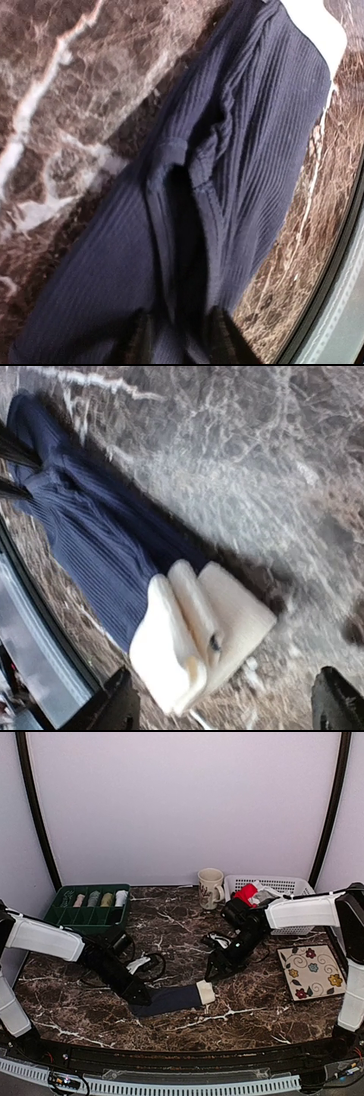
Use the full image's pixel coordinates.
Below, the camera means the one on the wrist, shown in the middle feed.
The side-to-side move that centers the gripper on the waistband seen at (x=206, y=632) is 0.7 cm left.
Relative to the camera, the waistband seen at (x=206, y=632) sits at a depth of 10.7 cm.
